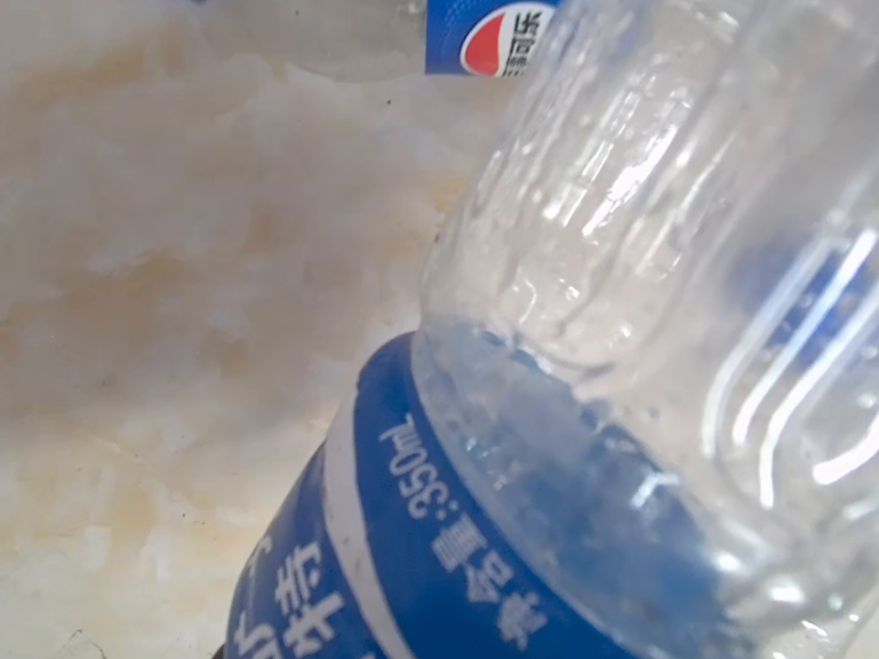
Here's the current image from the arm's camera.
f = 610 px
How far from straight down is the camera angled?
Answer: 10 degrees.
